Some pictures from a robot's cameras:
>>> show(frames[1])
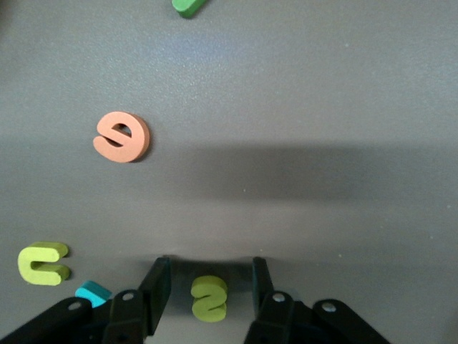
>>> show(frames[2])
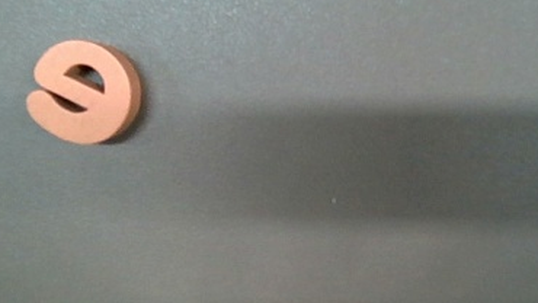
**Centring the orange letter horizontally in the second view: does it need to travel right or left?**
right

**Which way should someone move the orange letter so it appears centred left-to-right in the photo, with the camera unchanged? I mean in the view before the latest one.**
right

